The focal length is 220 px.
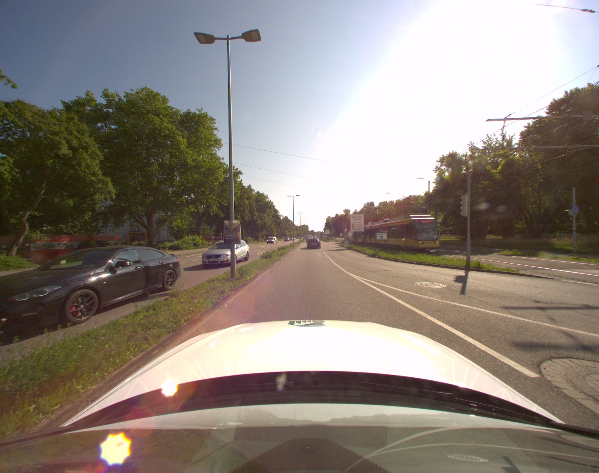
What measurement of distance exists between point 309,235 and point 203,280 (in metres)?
55.7

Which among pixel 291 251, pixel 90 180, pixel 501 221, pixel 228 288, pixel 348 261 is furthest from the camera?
pixel 501 221

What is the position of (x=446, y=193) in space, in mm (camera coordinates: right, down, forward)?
(22979, -6609, 36046)

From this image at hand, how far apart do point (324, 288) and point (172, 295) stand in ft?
13.1

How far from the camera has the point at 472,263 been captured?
1021 cm

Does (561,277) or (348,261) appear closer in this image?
(561,277)

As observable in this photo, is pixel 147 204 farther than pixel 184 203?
No

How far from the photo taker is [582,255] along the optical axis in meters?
13.5

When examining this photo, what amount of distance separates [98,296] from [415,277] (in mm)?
9017

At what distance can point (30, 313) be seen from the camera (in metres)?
3.52

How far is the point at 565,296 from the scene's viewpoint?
538cm

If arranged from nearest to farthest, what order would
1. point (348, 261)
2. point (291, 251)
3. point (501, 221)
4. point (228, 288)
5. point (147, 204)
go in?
point (228, 288)
point (348, 261)
point (291, 251)
point (147, 204)
point (501, 221)

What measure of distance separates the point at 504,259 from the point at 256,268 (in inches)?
559

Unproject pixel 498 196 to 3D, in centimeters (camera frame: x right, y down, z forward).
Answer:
(2585, -509, 2978)

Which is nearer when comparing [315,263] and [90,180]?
[315,263]

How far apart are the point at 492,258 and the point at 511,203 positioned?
102ft

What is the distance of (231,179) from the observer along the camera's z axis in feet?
26.4

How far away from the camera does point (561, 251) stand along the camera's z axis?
1640 centimetres

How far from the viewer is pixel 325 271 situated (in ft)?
32.6

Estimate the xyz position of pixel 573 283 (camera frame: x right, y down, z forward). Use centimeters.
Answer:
(794, 142, 660)

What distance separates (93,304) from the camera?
4.56m

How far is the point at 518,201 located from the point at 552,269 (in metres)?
26.9

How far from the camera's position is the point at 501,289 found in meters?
6.14
